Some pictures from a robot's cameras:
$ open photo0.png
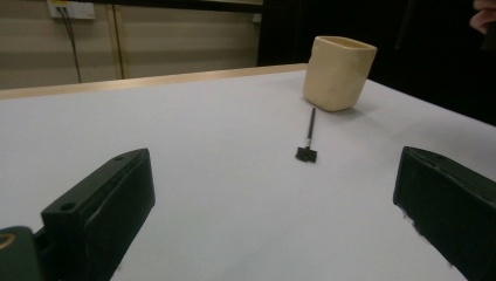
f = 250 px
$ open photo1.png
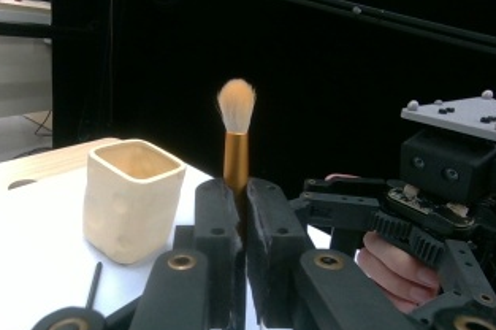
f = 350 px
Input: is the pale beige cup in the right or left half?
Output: left
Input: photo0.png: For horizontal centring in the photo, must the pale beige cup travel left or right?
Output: left
